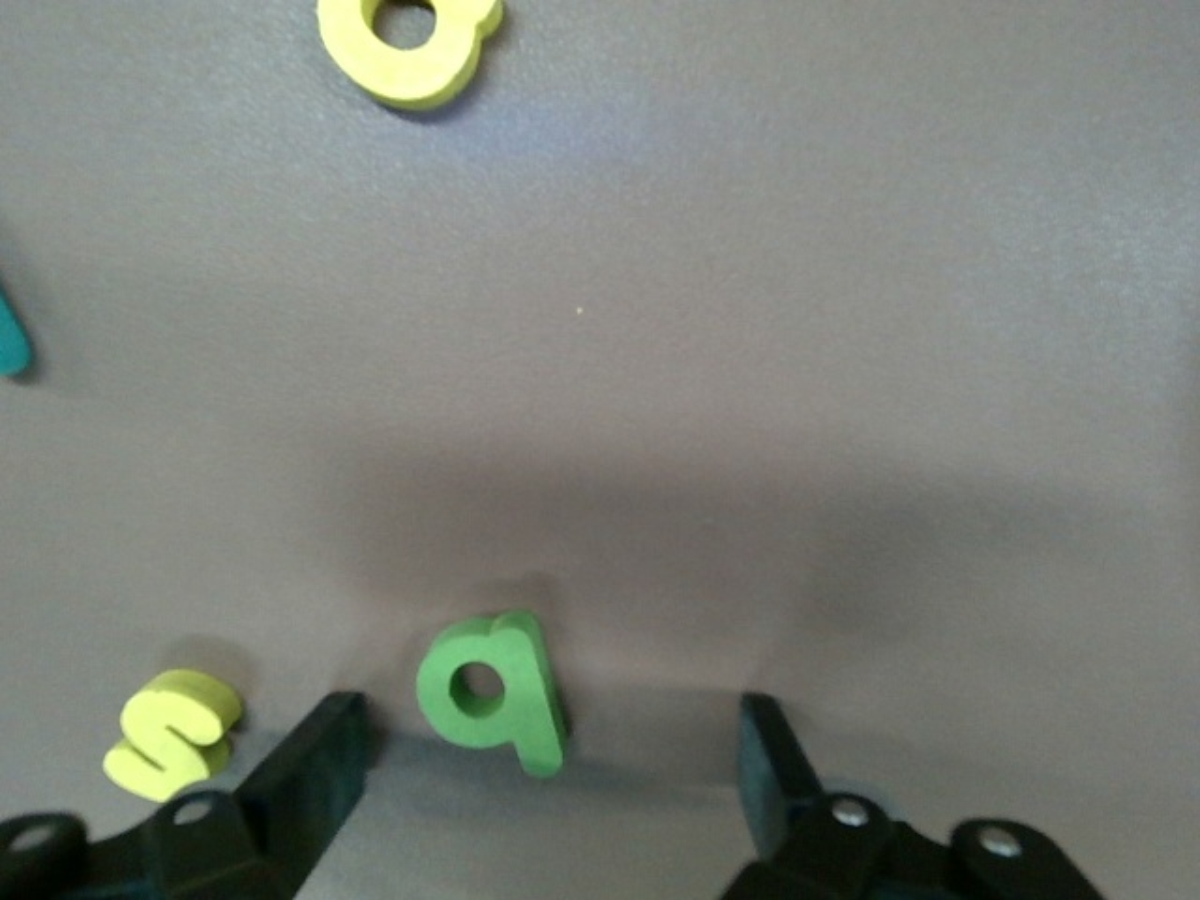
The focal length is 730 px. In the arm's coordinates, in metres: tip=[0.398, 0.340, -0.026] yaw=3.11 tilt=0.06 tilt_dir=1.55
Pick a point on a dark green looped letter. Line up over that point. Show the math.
Dark green looped letter: at (494, 692)
Where the gripper would land: (557, 717)
Offset right in the image ≈ -0.011 m
Offset up in the image ≈ 0.017 m
Image right, in the arm's axes = (cos(yaw), sin(yaw)) = (cos(3.11), sin(3.11)) = (-1.000, 0.032)
Image up, in the arm's axes = (-sin(yaw), cos(yaw)) = (-0.032, -1.000)
Move = offset right × image right + offset up × image up = -0.011 × (-1.000, 0.032) + 0.017 × (-0.032, -1.000) = (0.010, -0.017) m
New position = tip + move = (0.398, 0.340) + (0.010, -0.017) = (0.408, 0.323) m
Length of the move = √(0.010² + (-0.017)²) = 0.01972 m
Lined up before the move (within 0.02 m)? 0.01972 < 0.02, so yes
